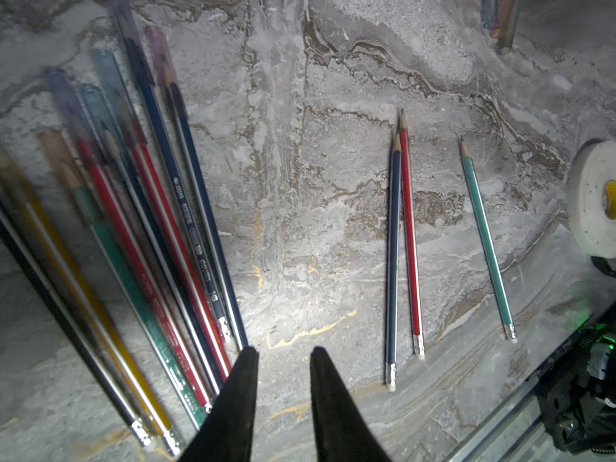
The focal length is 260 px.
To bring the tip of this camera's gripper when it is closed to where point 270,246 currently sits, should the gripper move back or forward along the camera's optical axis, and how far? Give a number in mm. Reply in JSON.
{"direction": "forward", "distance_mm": 71}

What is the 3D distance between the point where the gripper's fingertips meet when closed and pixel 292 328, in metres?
0.081

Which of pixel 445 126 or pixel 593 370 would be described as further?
pixel 593 370

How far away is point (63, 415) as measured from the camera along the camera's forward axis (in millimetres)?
126

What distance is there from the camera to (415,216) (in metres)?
0.217

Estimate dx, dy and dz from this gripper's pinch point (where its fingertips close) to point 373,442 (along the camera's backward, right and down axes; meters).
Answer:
(0.036, 0.023, -0.002)

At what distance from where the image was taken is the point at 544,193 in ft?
0.934

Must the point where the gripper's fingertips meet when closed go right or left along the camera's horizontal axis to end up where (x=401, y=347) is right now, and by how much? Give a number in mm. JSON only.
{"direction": "right", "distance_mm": 81}

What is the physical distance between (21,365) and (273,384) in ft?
0.440

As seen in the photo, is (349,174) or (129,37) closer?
(129,37)

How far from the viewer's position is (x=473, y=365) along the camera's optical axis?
25.0 cm

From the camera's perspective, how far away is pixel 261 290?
0.547 ft

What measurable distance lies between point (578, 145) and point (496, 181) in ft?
0.450

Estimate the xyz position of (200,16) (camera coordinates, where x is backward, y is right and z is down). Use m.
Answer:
(-0.144, -0.065, -0.120)

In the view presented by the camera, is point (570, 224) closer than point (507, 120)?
No

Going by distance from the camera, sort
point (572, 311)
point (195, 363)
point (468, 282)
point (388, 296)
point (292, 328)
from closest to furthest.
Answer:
1. point (195, 363)
2. point (292, 328)
3. point (388, 296)
4. point (468, 282)
5. point (572, 311)

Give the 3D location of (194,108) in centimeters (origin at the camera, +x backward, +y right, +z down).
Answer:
(-14.6, -6.8, -6.8)

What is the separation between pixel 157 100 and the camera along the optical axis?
0.448 ft

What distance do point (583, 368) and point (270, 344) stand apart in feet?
1.114

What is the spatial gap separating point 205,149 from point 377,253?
0.140 meters

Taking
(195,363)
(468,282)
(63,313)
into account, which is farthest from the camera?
(468,282)

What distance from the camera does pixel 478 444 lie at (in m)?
0.254

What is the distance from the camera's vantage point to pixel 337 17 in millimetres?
182

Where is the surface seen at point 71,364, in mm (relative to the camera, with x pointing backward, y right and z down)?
(-127, -123, 65)

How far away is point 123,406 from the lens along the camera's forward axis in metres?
0.135

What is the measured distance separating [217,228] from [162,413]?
103 mm

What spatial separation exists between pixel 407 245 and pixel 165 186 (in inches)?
6.95
